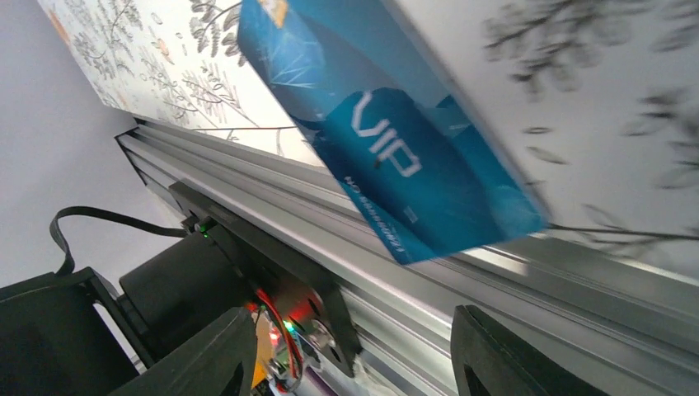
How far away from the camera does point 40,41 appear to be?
1.181 ft

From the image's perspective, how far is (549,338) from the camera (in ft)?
0.270

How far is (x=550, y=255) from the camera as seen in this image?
2.80 inches

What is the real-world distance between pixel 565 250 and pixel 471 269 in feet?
0.088

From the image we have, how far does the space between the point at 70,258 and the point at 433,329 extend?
7.61 inches

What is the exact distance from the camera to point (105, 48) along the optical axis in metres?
0.237

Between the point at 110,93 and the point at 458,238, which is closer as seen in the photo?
the point at 458,238

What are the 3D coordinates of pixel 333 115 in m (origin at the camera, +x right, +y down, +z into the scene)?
(-0.005, -0.022, 0.092)

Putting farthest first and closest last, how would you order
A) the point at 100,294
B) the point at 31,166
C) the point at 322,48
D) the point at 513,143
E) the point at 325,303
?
the point at 31,166 → the point at 100,294 → the point at 325,303 → the point at 322,48 → the point at 513,143

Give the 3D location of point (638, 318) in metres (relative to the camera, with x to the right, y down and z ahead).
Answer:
(0.053, 0.021, 0.064)

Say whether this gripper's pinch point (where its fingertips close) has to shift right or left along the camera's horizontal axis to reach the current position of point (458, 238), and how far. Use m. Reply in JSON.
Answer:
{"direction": "right", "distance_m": 0.023}

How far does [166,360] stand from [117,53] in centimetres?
22.8

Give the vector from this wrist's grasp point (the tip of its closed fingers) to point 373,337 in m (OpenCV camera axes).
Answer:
(0.008, 0.025, 0.056)

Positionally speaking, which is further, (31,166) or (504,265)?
(31,166)

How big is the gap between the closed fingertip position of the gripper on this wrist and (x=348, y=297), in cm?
5.3

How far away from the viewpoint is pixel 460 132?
67 mm

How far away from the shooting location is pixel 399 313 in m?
0.121

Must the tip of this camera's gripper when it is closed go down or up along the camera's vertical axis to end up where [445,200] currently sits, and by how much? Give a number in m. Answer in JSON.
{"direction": "up", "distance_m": 0.034}

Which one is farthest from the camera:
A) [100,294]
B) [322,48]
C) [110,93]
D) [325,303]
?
[110,93]

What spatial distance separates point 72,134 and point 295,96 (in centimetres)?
42.5

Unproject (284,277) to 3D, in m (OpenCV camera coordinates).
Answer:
(-0.030, 0.035, 0.162)

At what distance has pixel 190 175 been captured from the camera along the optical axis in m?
0.249

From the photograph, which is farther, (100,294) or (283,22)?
(100,294)

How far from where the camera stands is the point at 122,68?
234mm

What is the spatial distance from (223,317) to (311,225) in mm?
73

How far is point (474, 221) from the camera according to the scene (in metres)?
0.076

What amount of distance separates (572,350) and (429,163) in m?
0.053
